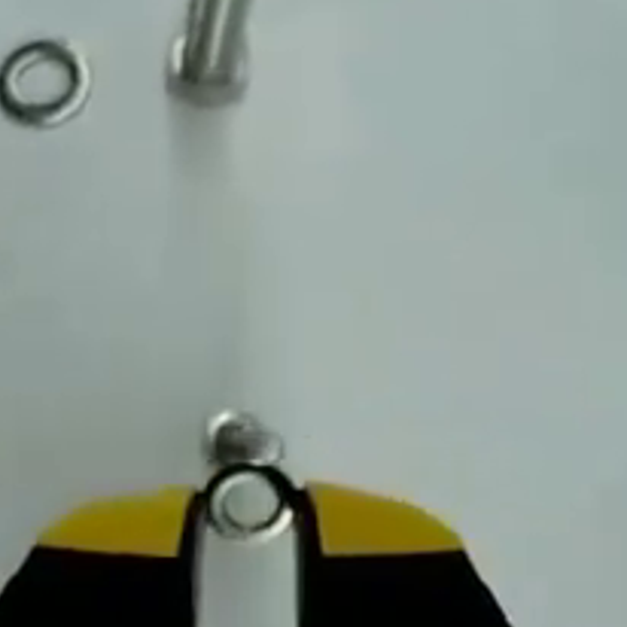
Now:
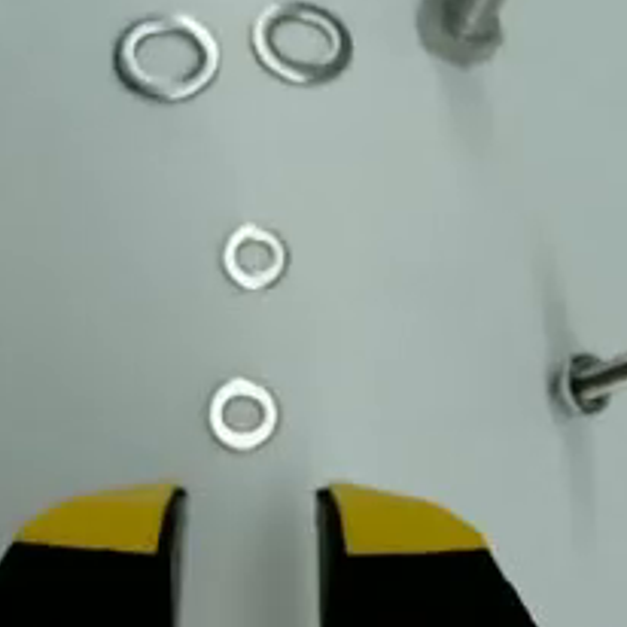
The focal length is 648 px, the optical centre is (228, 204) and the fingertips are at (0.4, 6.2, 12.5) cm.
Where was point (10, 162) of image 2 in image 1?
out of view
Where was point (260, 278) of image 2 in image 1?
out of view
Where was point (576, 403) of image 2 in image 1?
[220, 464]
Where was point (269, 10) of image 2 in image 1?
[17, 48]
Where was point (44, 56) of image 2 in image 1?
out of view
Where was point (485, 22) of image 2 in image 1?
[222, 67]
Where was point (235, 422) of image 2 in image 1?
out of view
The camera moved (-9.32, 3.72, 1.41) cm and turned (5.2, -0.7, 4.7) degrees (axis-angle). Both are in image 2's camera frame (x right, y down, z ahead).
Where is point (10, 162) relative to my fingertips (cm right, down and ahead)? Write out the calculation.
In image 1: out of view, so can't triangulate
Depth ≈ 19.1 cm
Right of the camera ≈ -6.7 cm
Down from the camera ≈ -1.3 cm
From the fingertips = (right, down, depth) - fingertips = (-6.7, -1.3, 19.1) - (0.4, 6.2, 12.5) = (-7.1, -7.5, 6.6) cm
Between the fingers? no
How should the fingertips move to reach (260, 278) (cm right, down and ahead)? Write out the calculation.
In image 1: out of view, so can't triangulate
Depth ≈ 18.2 cm
Right of the camera = (x - centre x) * depth / focal length = (260 - 228) * 18.2 / 648 = 0.9 cm
Down from the camera = (y - centre y) * depth / focal length = (278 - 204) * 18.2 / 648 = 2.1 cm
From the fingertips = (right, down, depth) - fingertips = (0.9, 2.1, 18.2) - (0.4, 6.2, 12.5) = (0.5, -4.1, 5.7) cm
Between the fingers? no
